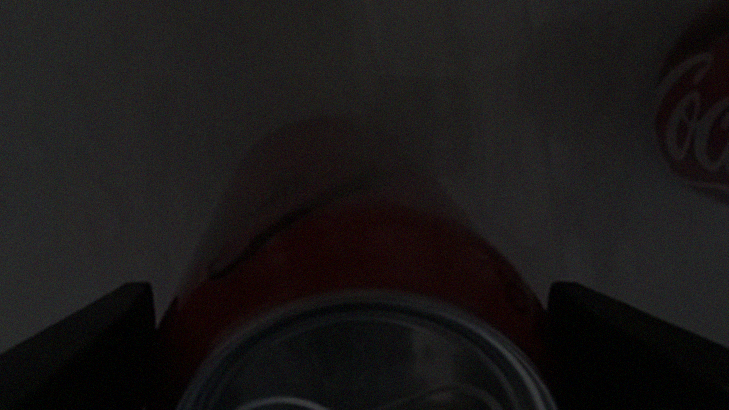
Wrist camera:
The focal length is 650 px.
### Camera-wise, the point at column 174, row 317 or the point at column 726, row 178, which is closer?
point at column 174, row 317

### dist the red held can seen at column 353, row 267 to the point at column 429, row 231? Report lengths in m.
0.014

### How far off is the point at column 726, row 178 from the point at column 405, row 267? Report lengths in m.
0.119

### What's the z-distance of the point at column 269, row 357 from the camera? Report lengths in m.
0.084

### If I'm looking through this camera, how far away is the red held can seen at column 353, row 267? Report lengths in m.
0.087

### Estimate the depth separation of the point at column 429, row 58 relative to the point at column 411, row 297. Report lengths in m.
0.110

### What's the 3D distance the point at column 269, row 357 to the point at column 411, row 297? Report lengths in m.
0.020

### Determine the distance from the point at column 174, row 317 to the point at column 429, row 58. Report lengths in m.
0.126

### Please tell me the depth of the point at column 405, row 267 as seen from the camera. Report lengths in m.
0.089

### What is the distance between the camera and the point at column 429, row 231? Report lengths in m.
0.096

